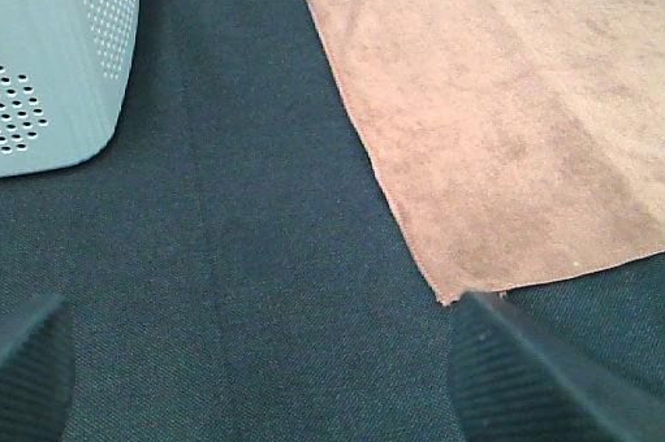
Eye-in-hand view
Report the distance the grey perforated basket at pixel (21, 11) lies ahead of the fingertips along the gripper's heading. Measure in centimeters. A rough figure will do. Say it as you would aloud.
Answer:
Twenty-seven centimetres
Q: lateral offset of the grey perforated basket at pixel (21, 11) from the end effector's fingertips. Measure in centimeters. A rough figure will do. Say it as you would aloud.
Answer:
Left: thirteen centimetres
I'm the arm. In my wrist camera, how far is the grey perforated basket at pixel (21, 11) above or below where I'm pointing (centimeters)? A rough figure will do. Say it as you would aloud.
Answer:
Up: three centimetres
